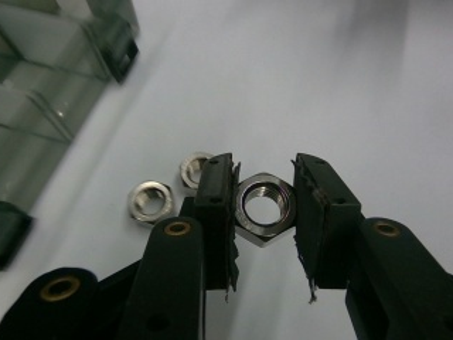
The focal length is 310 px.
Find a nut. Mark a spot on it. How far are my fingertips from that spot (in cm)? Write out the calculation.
Where the fingertips would meet: pixel (261, 190), depth ~ 11.4 cm
Nut: pixel (152, 191), depth ~ 15.5 cm
Forward = object depth - fingertip depth = 15.5 - 11.4 = 4.1 cm
Right of the fingertips ~ -5.1 cm
Down from the fingertips ~ 0.3 cm
Total distance = sqrt(forward**2 + right**2 + down**2) = sqrt(4.1**2 + (-5.1)**2 + 0.3**2) = 6.6 cm
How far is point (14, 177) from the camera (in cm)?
13.8
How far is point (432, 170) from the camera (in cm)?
17.0
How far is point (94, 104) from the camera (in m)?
0.184
